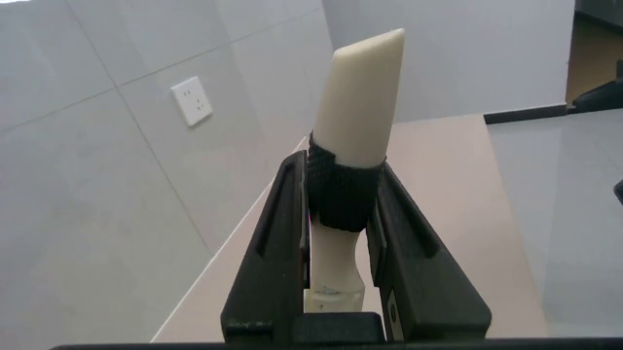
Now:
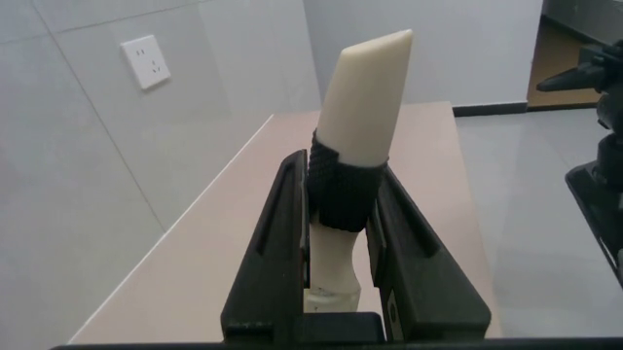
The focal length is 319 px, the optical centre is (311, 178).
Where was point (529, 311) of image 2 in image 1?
[585, 328]
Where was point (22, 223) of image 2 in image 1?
[97, 253]
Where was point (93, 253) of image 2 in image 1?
[153, 277]
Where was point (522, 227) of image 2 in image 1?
[570, 236]
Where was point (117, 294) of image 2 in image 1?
[173, 315]
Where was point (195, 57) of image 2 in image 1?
[233, 91]
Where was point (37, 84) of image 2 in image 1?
[106, 131]
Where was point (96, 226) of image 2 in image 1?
[155, 252]
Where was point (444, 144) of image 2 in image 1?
[478, 158]
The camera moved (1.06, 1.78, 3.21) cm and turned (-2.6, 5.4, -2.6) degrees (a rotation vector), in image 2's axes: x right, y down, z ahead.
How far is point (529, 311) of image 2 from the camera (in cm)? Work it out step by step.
In image 1: (585, 328)
Lens distortion: small
Corrected for the turn = (585, 328) rotated by (2.6, -5.4, 2.6) degrees = (526, 312)
Shift in x = 526 - 529 = -3 px, too small to triangulate
Depth: about 129.1 cm
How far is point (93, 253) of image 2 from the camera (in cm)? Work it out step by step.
In image 1: (153, 277)
Lens distortion: small
Corrected for the turn = (153, 277) rotated by (2.6, -5.4, 2.6) degrees = (112, 258)
Shift in x = 112 - 93 = 19 px
Pixels from centre = 112 - 311 = -199 px
Depth = (focal length * move right - pixels from centre * move ahead) / shift = (319 * 1.06 - (-199) * 3.21) / 19 = (338.14 - (-638.79)) / 19 = 976.93 / 19 = 51.4 cm
